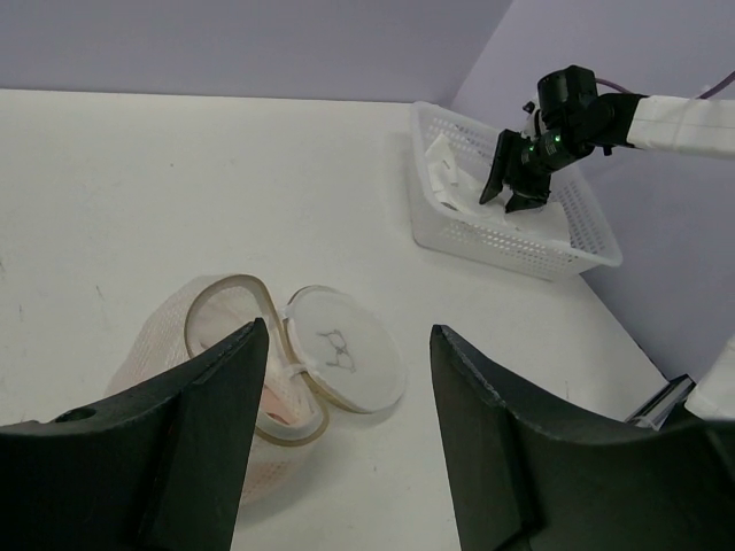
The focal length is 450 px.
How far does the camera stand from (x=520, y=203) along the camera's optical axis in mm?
732

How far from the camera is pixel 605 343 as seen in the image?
0.717 metres

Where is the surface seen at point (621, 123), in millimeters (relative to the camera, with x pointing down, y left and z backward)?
(-180, -298, -517)

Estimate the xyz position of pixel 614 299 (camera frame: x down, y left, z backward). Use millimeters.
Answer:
(37, -455, -815)

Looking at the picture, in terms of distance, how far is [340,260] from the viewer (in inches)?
23.45

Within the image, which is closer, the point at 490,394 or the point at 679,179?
the point at 490,394

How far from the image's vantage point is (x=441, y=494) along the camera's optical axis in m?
0.463

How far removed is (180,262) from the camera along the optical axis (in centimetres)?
50.0

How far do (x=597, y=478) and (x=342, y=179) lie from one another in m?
0.672

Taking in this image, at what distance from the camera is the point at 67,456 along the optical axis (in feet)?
0.171

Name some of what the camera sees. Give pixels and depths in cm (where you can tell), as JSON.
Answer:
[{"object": "bag", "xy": [170, 333]}, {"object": "perforated plastic bin", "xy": [505, 247], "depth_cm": 65.0}]

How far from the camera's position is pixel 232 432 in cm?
11.4

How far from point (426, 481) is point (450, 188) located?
1.526 ft

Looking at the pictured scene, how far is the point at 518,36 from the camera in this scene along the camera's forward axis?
853 mm

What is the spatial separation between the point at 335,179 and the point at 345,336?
276mm

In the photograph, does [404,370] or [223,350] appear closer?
[223,350]

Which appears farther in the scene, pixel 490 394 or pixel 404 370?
pixel 404 370

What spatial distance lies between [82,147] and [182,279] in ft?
0.717
